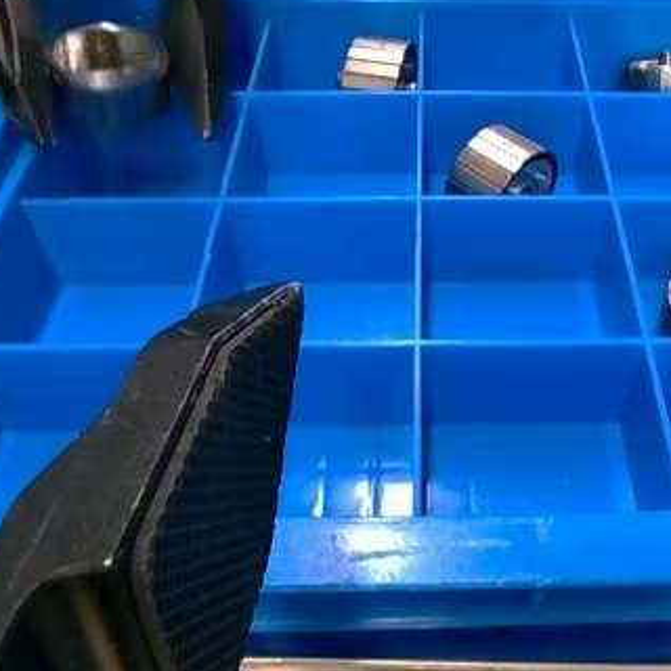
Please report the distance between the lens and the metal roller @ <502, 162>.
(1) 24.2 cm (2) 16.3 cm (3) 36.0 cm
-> (1)
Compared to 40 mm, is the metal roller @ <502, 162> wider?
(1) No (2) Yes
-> (1)
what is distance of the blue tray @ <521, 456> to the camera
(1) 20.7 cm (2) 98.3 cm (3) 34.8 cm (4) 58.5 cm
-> (1)
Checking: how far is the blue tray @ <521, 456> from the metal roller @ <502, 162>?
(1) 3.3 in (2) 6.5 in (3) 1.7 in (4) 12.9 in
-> (1)
